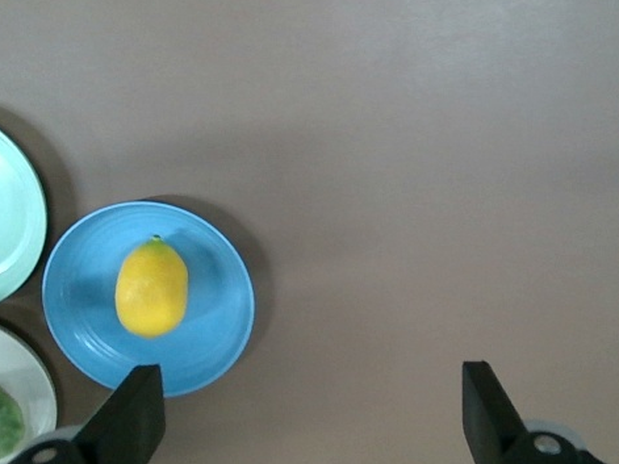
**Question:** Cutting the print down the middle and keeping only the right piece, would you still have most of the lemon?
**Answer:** no

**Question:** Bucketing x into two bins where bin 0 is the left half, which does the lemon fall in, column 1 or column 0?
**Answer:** column 0

